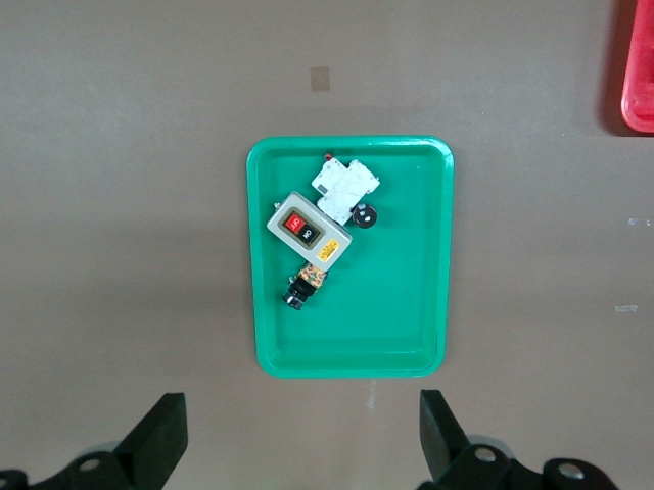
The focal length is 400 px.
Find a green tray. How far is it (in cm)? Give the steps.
Pixel: (375, 321)
Edges: (350, 137), (350, 377)
Size in pixels = 377 - 137 = 240 px
Actual size ~ 33.3 cm
Distance = focal length * actual size / size in pixels = 400 * 33.3 / 240 = 55.5 cm
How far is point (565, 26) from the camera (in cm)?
49.2
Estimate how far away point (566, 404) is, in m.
0.602
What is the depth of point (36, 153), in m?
0.531
